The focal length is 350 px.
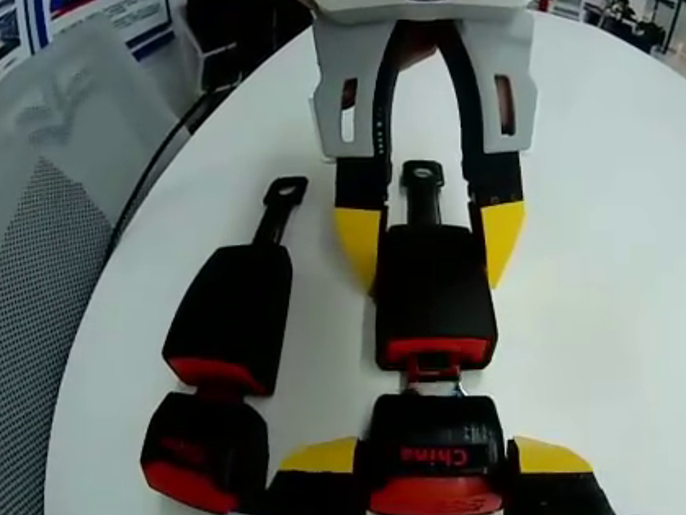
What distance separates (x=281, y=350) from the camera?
0.163m

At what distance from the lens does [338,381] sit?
15.4 centimetres

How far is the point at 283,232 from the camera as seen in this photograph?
0.728 feet

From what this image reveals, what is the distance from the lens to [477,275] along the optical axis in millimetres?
147

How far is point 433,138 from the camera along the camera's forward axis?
292 mm

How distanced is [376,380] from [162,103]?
0.364m

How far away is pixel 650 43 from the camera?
204.0 centimetres

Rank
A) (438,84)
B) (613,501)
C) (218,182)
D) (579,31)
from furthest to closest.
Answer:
(579,31)
(438,84)
(218,182)
(613,501)

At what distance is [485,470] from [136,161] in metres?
0.372

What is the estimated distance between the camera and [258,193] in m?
0.260

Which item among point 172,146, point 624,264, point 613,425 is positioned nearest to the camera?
point 613,425

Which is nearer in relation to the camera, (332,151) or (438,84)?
(332,151)

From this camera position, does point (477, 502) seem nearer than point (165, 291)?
Yes

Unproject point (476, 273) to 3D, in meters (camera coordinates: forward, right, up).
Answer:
(0.148, 0.059, -0.007)

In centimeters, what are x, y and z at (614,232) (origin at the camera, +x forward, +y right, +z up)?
(19.9, 19.6, 2.5)

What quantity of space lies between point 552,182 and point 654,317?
5.42 inches

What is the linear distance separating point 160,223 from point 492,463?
275mm

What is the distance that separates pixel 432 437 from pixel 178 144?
0.370 metres

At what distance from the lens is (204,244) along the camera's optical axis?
23.0cm

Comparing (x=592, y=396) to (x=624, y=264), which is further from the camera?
(x=624, y=264)

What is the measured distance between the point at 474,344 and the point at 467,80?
111 millimetres

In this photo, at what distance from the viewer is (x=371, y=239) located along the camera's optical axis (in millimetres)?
157

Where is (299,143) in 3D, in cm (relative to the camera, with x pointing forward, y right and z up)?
(30.5, -4.2, 10.3)
